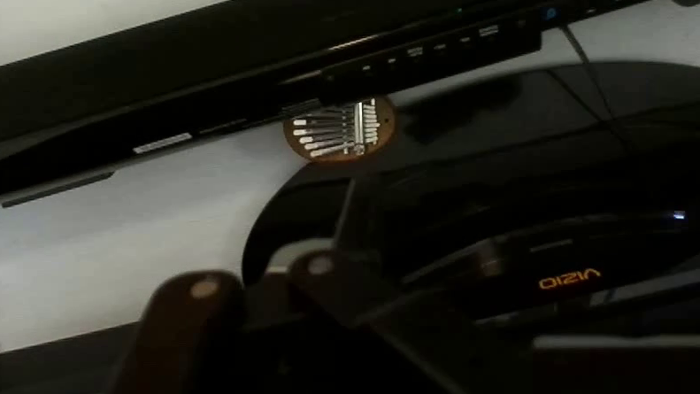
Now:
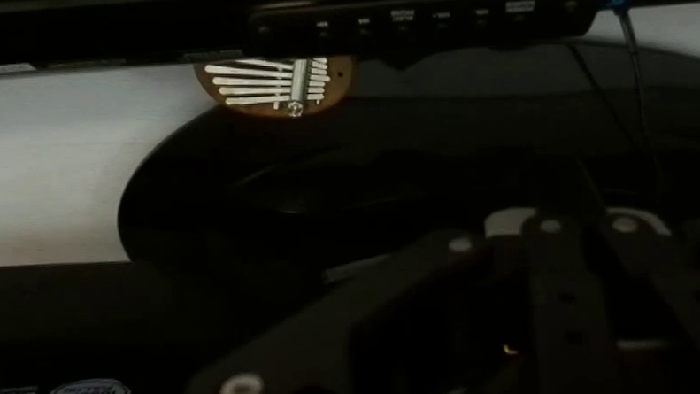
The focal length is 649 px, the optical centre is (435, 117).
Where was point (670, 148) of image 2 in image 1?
[651, 137]
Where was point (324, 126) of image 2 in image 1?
[384, 164]
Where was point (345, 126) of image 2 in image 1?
[398, 164]
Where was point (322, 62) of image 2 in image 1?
[372, 113]
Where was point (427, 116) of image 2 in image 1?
[457, 145]
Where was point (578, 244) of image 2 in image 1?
on the gripper
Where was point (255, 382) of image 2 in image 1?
on the gripper
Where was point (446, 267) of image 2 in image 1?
on the gripper
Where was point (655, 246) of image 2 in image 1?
on the gripper
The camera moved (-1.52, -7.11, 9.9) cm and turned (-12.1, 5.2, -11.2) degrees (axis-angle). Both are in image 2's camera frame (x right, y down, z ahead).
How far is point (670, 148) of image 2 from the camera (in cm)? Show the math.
Match in image 1: (651, 137)
Lens distortion: small
Without the rotation = (651, 137) rotated by (12.1, -5.2, 11.2) degrees = (595, 36)
Parallax in y = 36 - 148 = -112 px
Pixels from centre = 36 - 117 = -81 px
Depth = (focal length · move down - pixels from centre · move ahead) / parallax = (649 · (-7.11) - (-81) · 9.9) / (-112) = (-4614.39 - (-801.9)) / (-112) = -3812.49 / (-112) = 34.0 cm
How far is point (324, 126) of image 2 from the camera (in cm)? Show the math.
Match in image 1: (384, 164)
Lens distortion: small
Without the rotation = (384, 164) rotated by (12.1, -5.2, 11.2) degrees = (329, 10)
Parallax in y = 10 - 126 = -116 px
Pixels from centre = 10 - 117 = -107 px
Depth = (focal length · move down - pixels from centre · move ahead) / parallax = (649 · (-7.11) - (-107) · 9.9) / (-116) = (-4614.39 - (-1059.3)) / (-116) = -3555.09 / (-116) = 30.6 cm
